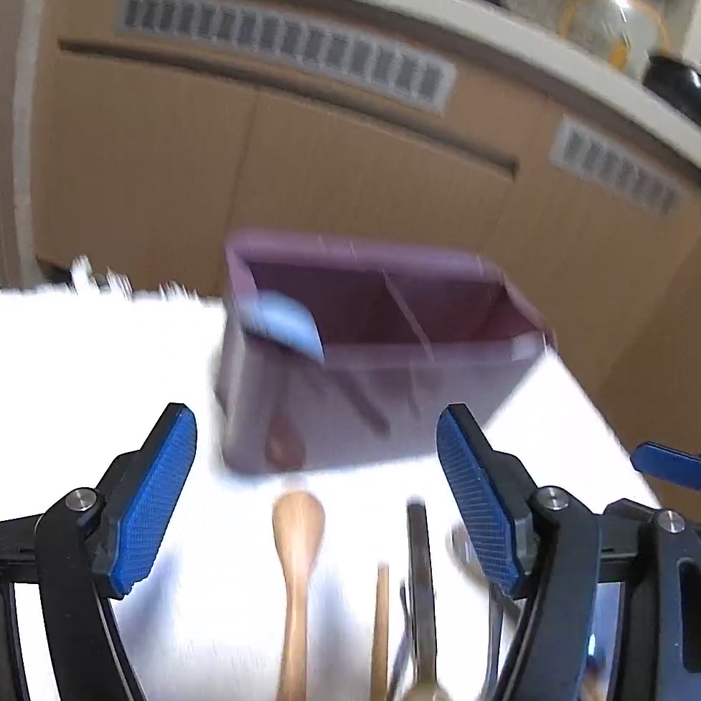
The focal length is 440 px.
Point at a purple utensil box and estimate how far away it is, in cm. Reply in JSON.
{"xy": [406, 336], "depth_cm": 23.4}
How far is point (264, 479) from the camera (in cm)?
23.7
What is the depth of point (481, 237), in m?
0.729
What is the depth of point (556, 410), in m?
0.357
